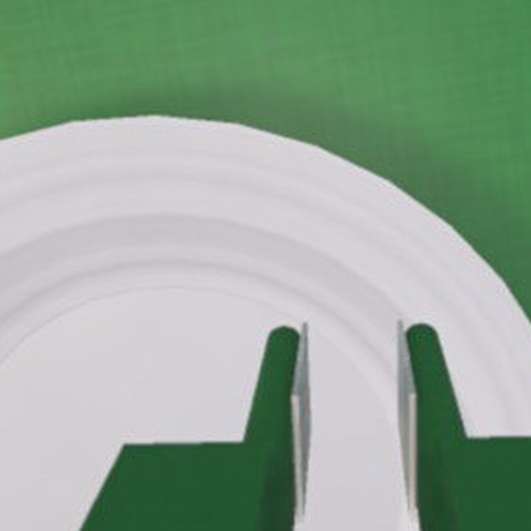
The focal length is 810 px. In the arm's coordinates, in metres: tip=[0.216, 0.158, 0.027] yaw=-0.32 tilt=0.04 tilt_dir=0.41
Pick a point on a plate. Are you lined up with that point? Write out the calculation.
Plate: at (157, 337)
Going straight down, the gripper lands at: (341, 238)
Gap right in the picture ≈ -0.053 m
Gap up in the picture ≈ -0.030 m
Picture right, in the arm's axes = (cos(yaw), sin(yaw)) = (cos(-0.32), sin(-0.32)) = (0.949, -0.315)
Picture up, in the arm's axes = (-sin(yaw), cos(yaw)) = (0.315, 0.949)
Move = gap right × picture right + gap up × picture up = -0.053 × (0.949, -0.315) + (-0.030) × (0.315, 0.949) = (-0.060, -0.012) m
Goal = tip + move = (0.216, 0.158) + (-0.060, -0.012) = (0.156, 0.146) m
Distance to move = √((-0.060)² + (-0.012)²) = 0.061 m
Lined up (within 0.02 m)? 0.061 ≥ 0.02, so no
